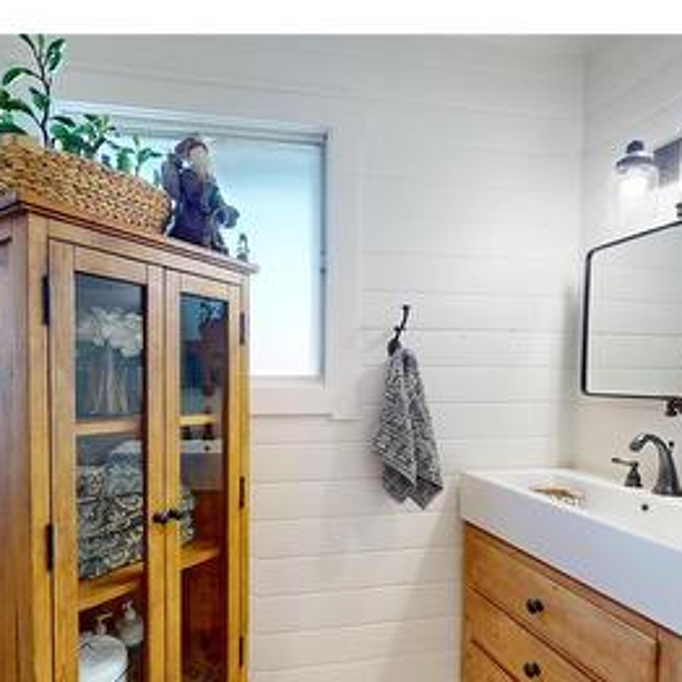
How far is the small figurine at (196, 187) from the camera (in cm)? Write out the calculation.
Endpoints: (194, 135), (206, 248)
Real size ≈ 24.9 cm
Size in pixels = √((206 − 194)² + (248 − 135)²) = 114 px
Focal length ≈ 480 px
Depth = focal length × real size / size in pixels = 480 × 24.9 / 114 = 104.8 cm
